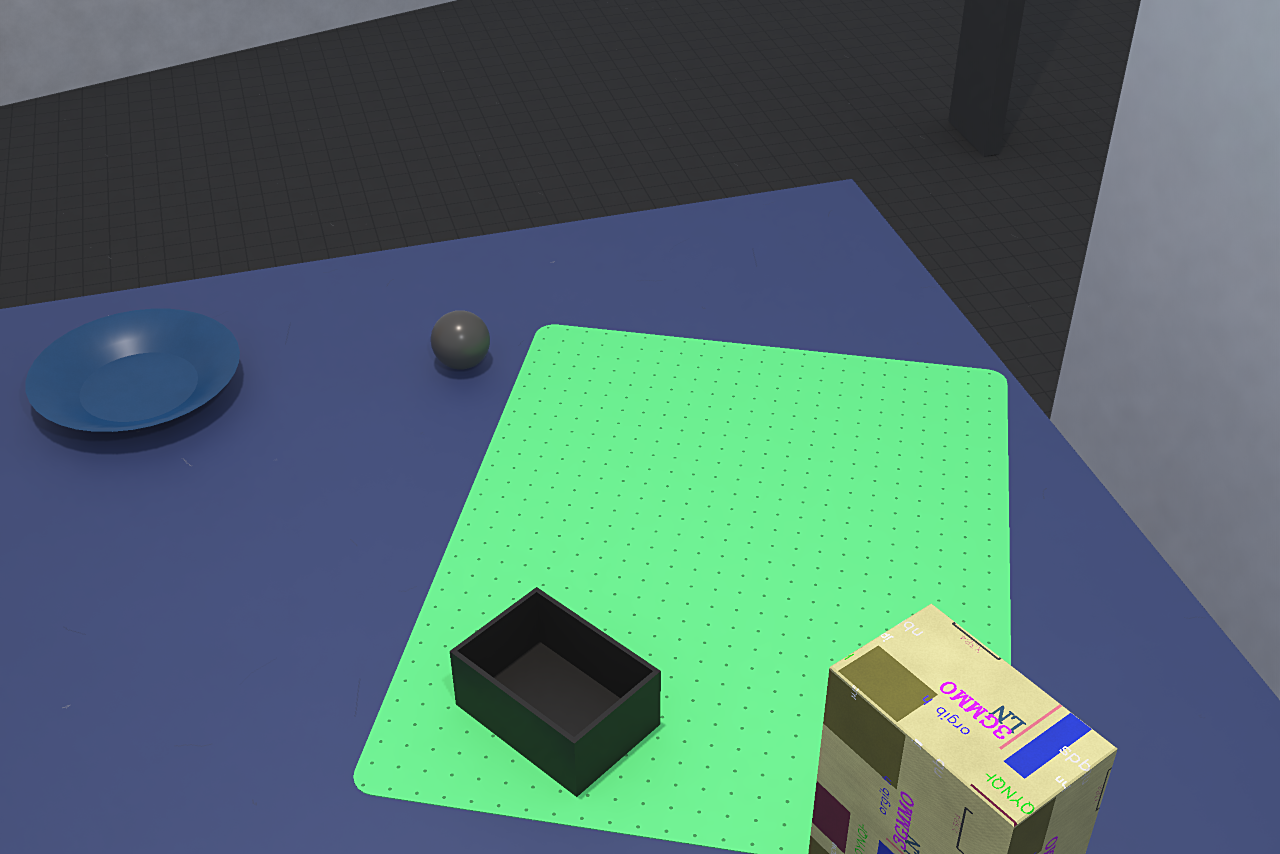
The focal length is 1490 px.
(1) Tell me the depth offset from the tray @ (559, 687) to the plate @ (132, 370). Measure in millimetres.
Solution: approx. 236 mm
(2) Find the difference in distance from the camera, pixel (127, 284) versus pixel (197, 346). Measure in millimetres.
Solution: approx. 1267 mm
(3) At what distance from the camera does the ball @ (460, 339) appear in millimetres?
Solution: approx. 1056 mm
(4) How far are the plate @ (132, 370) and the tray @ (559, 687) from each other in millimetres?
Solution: approx. 442 mm
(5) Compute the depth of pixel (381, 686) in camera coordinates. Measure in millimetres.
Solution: approx. 849 mm
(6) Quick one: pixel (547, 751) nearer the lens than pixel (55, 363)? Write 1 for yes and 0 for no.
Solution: 1
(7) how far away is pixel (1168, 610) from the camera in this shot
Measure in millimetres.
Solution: approx. 894 mm
